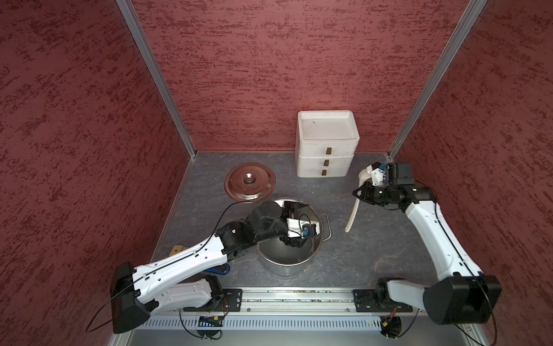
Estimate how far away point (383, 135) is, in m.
1.18
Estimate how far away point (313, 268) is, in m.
0.83
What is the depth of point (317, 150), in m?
0.97
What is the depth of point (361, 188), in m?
0.76
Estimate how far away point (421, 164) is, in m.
1.03
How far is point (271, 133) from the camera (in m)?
1.17
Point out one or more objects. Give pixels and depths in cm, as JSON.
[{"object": "steel pot lid", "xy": [247, 182], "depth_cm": 108.0}, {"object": "white three-drawer box", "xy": [326, 142], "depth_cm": 93.3}]
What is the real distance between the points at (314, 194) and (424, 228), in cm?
59.0
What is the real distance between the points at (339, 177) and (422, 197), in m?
0.59
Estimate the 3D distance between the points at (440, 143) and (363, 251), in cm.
57.2
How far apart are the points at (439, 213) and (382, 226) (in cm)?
47.7
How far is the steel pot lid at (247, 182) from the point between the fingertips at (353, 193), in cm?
53.6
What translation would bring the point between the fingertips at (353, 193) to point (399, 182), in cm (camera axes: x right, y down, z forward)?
6.7, -5.3, -19.7
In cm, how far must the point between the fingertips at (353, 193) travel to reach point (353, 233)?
23.0
